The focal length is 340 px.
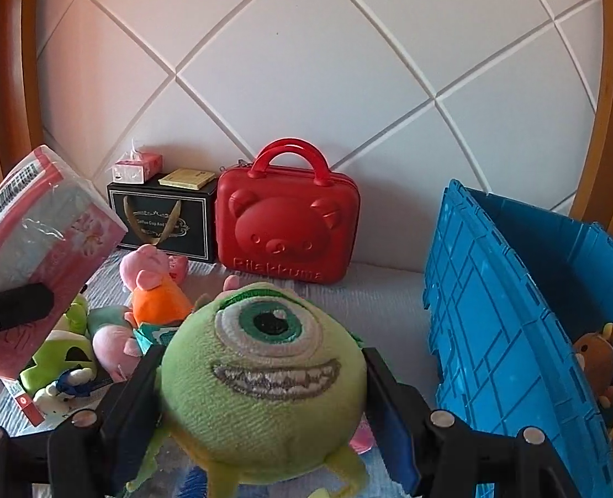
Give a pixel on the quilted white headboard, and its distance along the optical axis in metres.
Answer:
[316, 27], 0.627 metres

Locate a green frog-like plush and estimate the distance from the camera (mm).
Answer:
[62,359], 393 mm

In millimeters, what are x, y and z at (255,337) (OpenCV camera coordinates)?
(-14, 25, 92)

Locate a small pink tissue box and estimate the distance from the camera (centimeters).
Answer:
(139,167), 69.5 centimeters

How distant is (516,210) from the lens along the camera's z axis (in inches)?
23.12

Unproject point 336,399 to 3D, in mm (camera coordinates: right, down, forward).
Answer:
(9, 40, 85)

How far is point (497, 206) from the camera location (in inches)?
23.23

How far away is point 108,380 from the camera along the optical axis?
1.468 feet

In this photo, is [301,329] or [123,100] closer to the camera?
[301,329]

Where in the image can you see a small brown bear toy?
(598, 359)

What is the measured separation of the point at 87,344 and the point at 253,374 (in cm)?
50.8

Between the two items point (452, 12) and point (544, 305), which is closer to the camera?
point (544, 305)

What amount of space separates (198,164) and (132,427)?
819 millimetres

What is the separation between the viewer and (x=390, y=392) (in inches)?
3.50

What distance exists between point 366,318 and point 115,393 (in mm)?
658

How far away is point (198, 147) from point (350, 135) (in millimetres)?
369

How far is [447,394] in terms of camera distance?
0.41 metres

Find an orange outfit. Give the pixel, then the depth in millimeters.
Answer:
[159,305], 524 millimeters

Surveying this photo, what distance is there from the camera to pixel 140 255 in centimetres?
56.6

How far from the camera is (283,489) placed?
373mm

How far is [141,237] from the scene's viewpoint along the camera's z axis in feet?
2.56

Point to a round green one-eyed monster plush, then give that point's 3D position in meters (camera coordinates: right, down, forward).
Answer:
[261, 376], at (-0.011, 0.033, 0.083)

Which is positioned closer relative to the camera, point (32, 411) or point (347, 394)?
point (347, 394)
